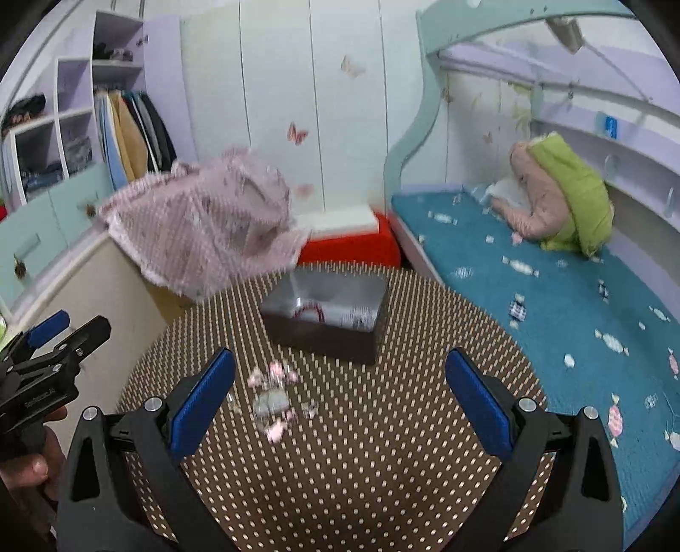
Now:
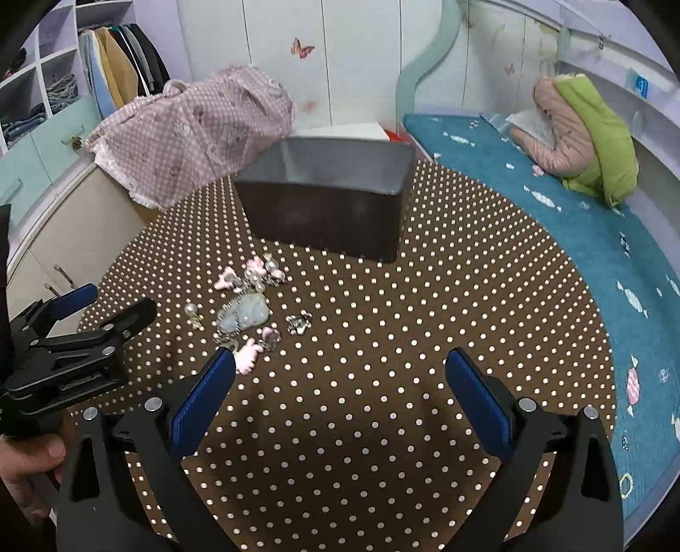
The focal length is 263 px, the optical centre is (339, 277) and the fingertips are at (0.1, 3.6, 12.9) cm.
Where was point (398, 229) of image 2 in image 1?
[374, 344]
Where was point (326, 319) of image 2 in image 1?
[328, 405]
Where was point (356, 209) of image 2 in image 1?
[346, 328]
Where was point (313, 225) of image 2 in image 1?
[315, 336]
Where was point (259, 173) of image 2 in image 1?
[275, 303]
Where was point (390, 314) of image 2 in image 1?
[371, 401]
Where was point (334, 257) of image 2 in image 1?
[332, 362]
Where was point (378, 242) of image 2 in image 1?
[362, 353]
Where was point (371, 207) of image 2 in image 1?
[356, 326]
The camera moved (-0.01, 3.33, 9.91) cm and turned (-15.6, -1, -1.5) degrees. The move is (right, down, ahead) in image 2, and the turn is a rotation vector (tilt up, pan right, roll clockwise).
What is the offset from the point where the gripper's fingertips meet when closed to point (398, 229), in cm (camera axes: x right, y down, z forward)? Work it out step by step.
In image 1: (374, 344)
Lens distortion: too large to triangulate
Estimated depth ≈ 18.7 cm
Right of the camera = (x - centre x) * depth / focal length = (398 - 339) * 18.7 / 263 = 4.2 cm
Down from the camera = (y - centre y) * depth / focal length = (229 - 277) * 18.7 / 263 = -3.4 cm
Offset = (right, down, depth) - fingertips = (4.2, -3.4, 18.7) - (0.1, 3.6, 12.9) = (4.1, -7.0, 5.8) cm
If I closed now, would that point be between the fingertips? no
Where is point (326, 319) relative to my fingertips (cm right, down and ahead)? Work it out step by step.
In image 1: (328, 405)
Lens distortion: small
Corrected for the turn = (328, 405) rotated by (15.6, 1, 1.5) degrees = (331, 325)
Disparity in y = 325 - 319 = 6 px, too small to triangulate
Estimated depth ≈ 18.6 cm
Right of the camera = (x - centre x) * depth / focal length = (326 - 339) * 18.6 / 263 = -0.9 cm
Down from the camera = (y - centre y) * depth / focal length = (319 - 277) * 18.6 / 263 = 3.0 cm
Offset = (right, down, depth) - fingertips = (-0.9, 3.0, 18.6) - (0.1, 3.6, 12.9) = (-1.0, -0.6, 5.7) cm
If I closed now, would that point be between the fingertips? no
